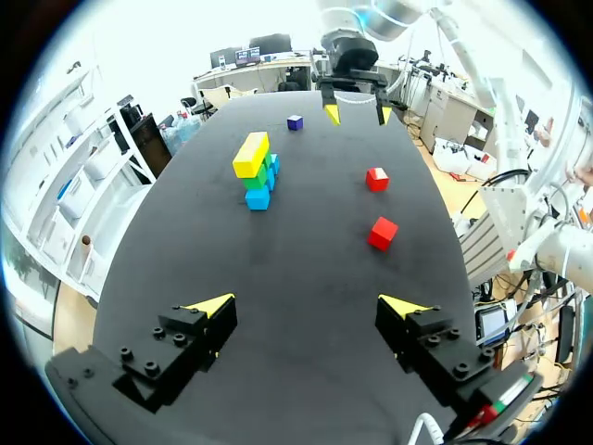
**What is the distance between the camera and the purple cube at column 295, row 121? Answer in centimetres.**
45.4

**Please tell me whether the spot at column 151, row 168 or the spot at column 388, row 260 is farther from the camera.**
spot at column 151, row 168

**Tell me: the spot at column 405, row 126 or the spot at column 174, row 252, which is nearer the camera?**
spot at column 174, row 252

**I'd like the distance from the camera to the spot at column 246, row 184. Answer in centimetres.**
29.2

